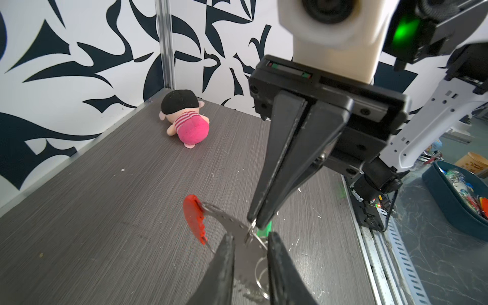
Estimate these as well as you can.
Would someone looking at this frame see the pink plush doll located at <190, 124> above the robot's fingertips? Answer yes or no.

Yes.

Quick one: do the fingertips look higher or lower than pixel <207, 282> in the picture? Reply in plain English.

In the picture, the fingertips appear higher than pixel <207, 282>.

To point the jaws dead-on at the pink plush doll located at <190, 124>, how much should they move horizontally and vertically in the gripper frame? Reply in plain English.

In the tool frame, pointing the fingers straight at the pink plush doll located at <190, 124> calls for a shift of 17cm to the left and 8cm down.

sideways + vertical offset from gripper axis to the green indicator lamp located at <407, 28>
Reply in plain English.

To center the green indicator lamp located at <407, 28> on the tool axis, the gripper moves 14cm to the right and 11cm up.

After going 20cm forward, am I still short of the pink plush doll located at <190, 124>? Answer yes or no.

Yes.

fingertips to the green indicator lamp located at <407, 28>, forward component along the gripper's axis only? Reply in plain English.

In the gripper's forward direction, the gap from the tips to the green indicator lamp located at <407, 28> measures 11cm.

